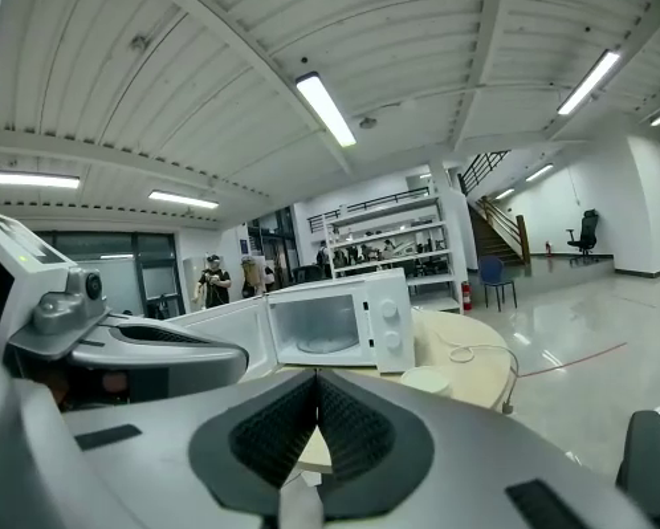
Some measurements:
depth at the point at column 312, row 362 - 2 feet.
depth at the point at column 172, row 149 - 6 feet.
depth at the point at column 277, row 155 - 9 feet.
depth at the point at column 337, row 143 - 9 feet.
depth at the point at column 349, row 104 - 7 feet.
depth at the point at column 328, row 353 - 2 feet.
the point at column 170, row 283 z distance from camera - 13 feet.
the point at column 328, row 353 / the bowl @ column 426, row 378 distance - 1 foot.
